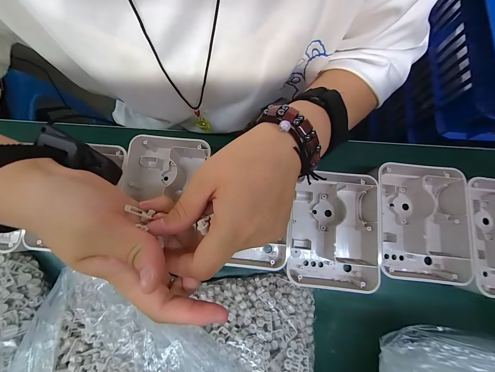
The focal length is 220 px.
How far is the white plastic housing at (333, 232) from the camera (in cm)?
27.2
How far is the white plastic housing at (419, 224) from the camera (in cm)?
26.6
